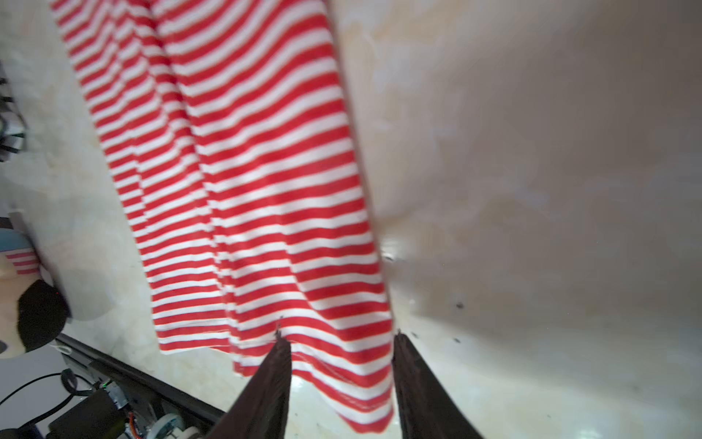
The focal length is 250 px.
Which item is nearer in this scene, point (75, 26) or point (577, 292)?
point (577, 292)

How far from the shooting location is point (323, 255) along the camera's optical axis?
0.377 ft

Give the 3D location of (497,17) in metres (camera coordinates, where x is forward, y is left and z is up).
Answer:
(0.072, -0.046, 0.053)

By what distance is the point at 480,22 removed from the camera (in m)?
0.07

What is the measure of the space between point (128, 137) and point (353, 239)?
0.17 metres

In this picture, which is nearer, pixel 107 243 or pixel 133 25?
pixel 133 25

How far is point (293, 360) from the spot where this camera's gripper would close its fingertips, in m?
0.06

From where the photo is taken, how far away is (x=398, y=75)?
0.09 metres

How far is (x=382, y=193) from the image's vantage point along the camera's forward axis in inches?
4.01

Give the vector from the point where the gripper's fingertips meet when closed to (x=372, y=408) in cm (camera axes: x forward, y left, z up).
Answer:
(1.7, -1.5, -3.4)

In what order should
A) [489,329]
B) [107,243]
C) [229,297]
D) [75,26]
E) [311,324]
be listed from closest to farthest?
[489,329], [311,324], [229,297], [75,26], [107,243]

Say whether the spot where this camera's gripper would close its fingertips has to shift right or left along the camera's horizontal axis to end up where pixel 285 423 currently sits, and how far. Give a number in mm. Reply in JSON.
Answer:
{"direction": "left", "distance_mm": 19}

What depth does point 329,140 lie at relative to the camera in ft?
0.34

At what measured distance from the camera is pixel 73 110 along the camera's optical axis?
21.0 cm

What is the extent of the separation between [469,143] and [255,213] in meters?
0.10

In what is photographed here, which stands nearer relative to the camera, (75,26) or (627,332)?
(627,332)

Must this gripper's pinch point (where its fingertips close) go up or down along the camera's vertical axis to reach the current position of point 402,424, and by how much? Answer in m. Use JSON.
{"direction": "down", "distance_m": 0.019}

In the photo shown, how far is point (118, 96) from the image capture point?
0.531 feet

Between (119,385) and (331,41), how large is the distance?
45.3 cm

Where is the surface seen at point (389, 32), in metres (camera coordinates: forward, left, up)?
(0.086, -0.016, 0.058)

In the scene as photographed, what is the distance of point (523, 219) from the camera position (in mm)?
82

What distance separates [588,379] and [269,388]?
107mm

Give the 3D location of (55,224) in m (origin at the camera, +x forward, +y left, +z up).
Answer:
(0.313, 0.365, -0.018)

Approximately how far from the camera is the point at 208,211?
0.14 m

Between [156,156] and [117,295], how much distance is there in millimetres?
215

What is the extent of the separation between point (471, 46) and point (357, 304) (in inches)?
3.99

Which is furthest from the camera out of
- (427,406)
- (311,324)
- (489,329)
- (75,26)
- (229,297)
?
(75,26)
